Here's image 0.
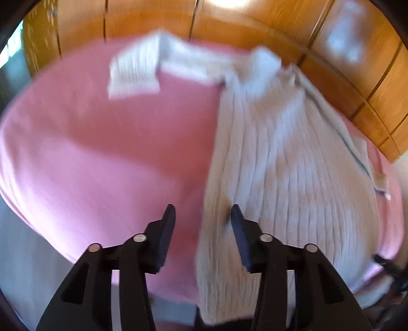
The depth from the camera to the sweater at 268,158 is 6.2 inches.
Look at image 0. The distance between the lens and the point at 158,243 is 2.8 inches.
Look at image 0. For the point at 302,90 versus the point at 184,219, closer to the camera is the point at 184,219.
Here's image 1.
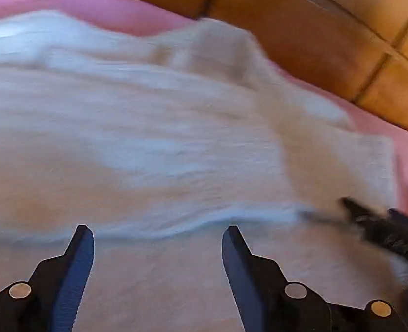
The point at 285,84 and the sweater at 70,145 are 9.5 inches apart.
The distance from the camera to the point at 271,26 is 16.9 inches.
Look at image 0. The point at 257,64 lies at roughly 10.0 inches from the camera.
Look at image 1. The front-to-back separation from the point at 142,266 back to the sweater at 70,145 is 0.9 inches.
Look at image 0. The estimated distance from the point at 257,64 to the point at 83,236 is 15.0 inches.
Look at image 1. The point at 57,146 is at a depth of 6.5 inches.
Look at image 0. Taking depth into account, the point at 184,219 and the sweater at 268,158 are 4.1 inches apart.
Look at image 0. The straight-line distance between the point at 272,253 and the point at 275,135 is 6.0 inches.
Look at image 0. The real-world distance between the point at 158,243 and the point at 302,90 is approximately 17.0 inches.
